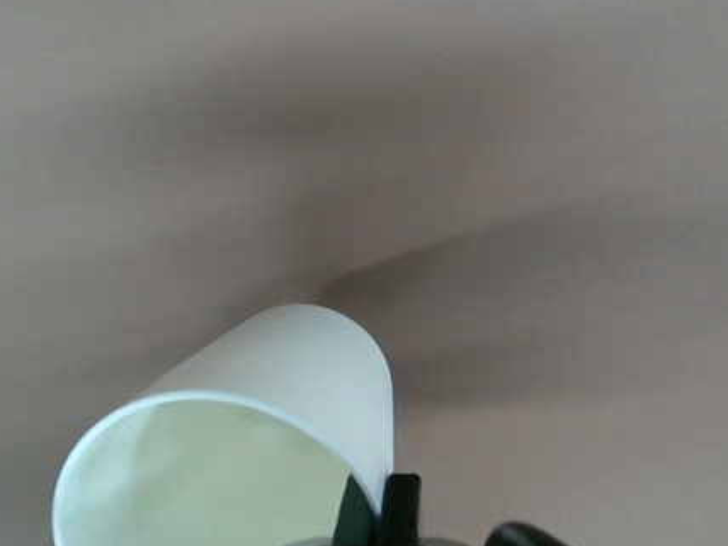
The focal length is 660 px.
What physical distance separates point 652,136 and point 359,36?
0.314ft

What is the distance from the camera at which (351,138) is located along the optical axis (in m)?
0.211

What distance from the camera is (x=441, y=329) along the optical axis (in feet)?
0.771

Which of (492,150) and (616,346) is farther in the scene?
(616,346)

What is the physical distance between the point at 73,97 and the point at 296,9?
0.078 m

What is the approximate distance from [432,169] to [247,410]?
0.103 metres

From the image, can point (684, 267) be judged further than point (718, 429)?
No

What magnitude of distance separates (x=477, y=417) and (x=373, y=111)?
0.121m

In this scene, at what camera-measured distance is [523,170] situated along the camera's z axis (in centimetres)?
20.8

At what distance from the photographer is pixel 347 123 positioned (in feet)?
0.686

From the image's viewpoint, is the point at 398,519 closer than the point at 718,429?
Yes

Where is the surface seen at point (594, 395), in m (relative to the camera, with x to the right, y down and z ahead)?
(0.086, 0.046, 0.239)

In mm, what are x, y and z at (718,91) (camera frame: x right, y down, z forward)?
(108, -56, 190)

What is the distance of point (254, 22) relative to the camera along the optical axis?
7.89 inches

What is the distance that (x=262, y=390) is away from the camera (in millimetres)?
141

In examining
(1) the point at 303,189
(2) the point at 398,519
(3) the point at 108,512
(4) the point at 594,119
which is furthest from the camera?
(1) the point at 303,189

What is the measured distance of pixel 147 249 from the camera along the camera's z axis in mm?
236

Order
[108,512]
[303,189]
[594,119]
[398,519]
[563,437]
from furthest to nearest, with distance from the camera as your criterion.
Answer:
[563,437] > [303,189] > [594,119] > [108,512] > [398,519]

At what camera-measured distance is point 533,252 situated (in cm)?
21.9

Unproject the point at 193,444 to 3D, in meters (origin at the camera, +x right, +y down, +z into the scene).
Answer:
(-0.050, 0.051, 0.199)

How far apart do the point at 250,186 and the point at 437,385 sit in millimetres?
99

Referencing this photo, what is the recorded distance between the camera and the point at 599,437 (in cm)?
24.7

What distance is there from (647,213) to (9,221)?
217 millimetres
